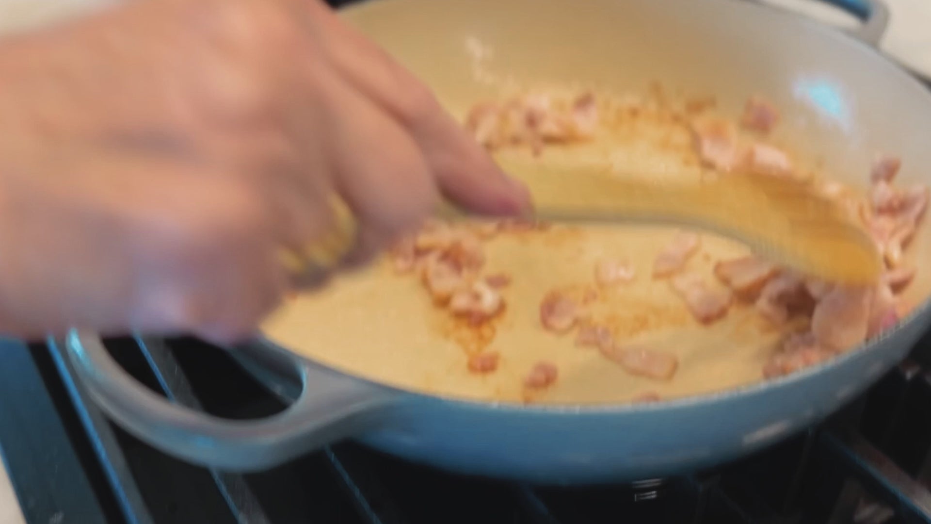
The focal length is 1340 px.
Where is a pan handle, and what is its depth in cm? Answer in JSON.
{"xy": [224, 436], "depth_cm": 42.7}
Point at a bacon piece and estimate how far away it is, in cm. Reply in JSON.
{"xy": [643, 361], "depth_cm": 58.3}
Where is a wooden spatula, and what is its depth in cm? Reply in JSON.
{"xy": [714, 209], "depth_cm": 56.4}
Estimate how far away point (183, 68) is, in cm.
38.2
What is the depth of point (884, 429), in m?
0.530
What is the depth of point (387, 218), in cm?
42.8
